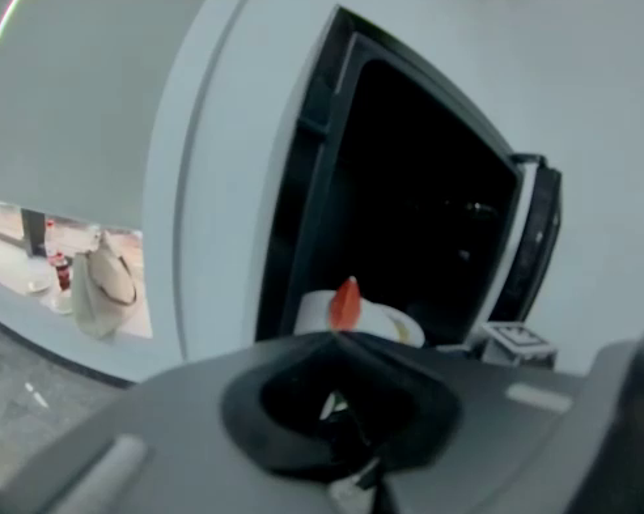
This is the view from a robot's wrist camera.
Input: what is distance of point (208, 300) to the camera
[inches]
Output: About 20.8 in.
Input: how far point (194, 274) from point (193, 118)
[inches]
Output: About 15.8 in.
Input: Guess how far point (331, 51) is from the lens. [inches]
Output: About 3.8 in.
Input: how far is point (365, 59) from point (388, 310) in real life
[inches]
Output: About 17.8 in.
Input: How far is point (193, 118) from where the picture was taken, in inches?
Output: About 14.1 in.
